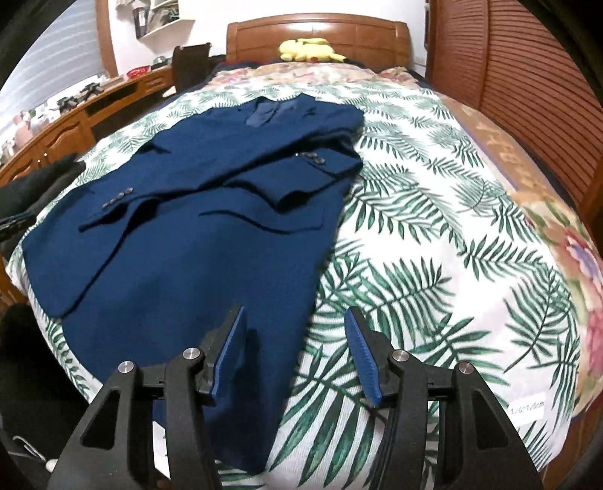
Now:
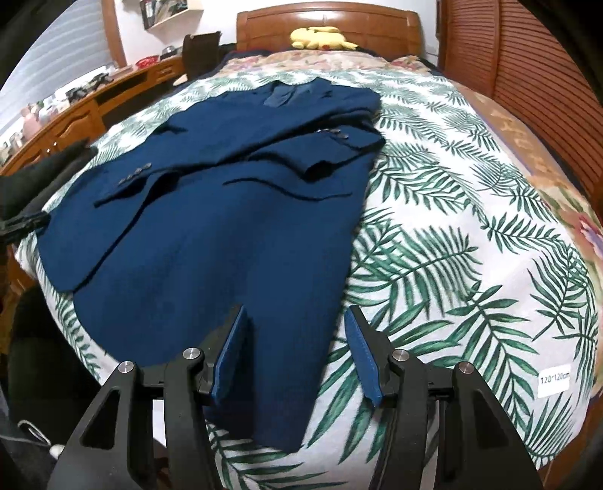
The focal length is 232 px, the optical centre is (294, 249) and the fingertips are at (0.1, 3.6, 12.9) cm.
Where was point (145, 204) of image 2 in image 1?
[127, 232]
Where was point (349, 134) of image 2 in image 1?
[325, 159]
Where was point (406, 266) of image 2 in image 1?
[371, 303]
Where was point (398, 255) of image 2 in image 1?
[364, 291]
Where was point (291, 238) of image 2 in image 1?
[259, 273]
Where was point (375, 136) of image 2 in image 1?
[352, 160]
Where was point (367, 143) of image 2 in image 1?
[343, 168]
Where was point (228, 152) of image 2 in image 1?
[207, 178]
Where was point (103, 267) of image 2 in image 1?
[88, 294]
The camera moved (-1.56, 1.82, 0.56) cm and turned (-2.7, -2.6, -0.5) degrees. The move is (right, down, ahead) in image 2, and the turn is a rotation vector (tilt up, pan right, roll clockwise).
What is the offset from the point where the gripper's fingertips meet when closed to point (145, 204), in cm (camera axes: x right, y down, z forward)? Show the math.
Same point in image 1: (127, 232)
Lens distortion: too large to triangulate
Estimated depth ≈ 20.7 cm
Right of the camera ≈ -15.9 cm
Down from the camera ≈ -4.8 cm
From the fingertips = (right, down, depth) - fingertips = (-15.9, -4.8, 20.7) - (0.1, 3.6, 12.9) = (-16.0, -8.4, 7.8) cm
Between the fingers? no
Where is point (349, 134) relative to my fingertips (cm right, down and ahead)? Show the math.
Same point in image 1: (325, 159)
Lens distortion: too large to triangulate
Estimated depth ≈ 25.9 cm
Right of the camera ≈ 6.8 cm
Down from the camera ≈ -14.3 cm
From the fingertips = (right, down, depth) - fingertips = (6.8, -14.3, 25.9) - (0.1, 3.6, 12.9) = (6.7, -17.9, 13.0) cm
Between the fingers? no
